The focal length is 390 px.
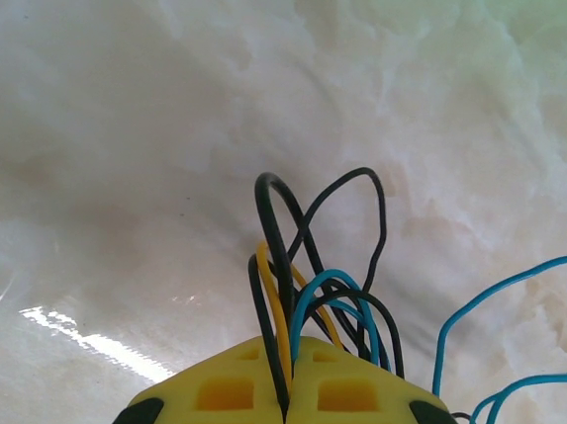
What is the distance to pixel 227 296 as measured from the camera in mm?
130

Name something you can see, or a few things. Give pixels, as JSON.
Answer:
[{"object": "cables", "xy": [326, 275]}]

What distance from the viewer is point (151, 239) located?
11.9 centimetres

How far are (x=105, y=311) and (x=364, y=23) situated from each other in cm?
12.5

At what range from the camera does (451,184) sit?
0.153 metres

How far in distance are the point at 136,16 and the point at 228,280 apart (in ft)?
0.273

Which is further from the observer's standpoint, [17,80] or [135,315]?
[135,315]

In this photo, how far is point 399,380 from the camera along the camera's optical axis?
0.072 meters

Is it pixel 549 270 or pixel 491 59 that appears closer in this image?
pixel 491 59

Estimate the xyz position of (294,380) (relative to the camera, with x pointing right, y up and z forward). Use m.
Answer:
(0.002, -0.031, 0.071)

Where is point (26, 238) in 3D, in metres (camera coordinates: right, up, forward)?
(-0.072, -0.008, 0.108)

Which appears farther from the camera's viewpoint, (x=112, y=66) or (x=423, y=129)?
(x=423, y=129)

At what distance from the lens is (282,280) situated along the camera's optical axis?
7.5cm

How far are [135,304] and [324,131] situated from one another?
8.3cm

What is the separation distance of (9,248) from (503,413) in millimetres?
219

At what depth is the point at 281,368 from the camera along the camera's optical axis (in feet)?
0.227

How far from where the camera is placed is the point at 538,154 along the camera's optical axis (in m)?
0.165

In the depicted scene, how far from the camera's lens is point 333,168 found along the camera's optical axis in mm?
135
